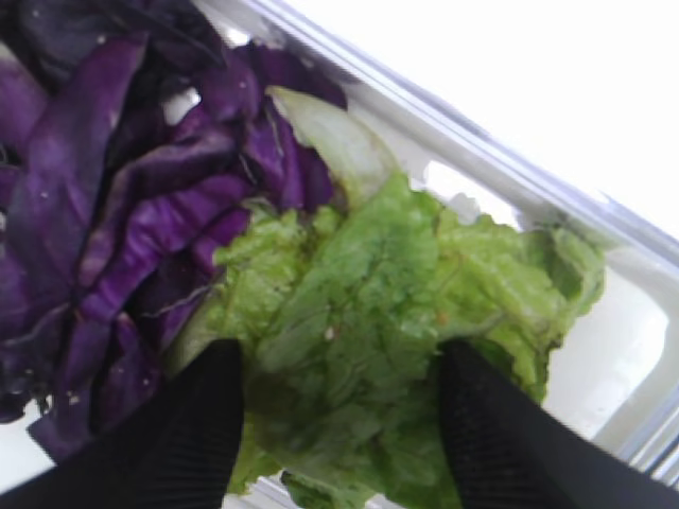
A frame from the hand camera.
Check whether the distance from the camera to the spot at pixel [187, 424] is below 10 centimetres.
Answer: Yes.
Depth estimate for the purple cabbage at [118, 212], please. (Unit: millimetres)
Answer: Roughly 124 millimetres.
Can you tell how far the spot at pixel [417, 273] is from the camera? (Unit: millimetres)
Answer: Looks like 110 millimetres.
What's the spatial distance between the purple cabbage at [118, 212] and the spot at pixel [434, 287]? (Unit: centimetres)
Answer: About 7.6 centimetres apart.
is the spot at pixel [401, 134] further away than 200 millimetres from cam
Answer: No.
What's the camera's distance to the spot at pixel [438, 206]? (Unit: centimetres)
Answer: The camera is 11.4 centimetres from the spot at pixel [438, 206].
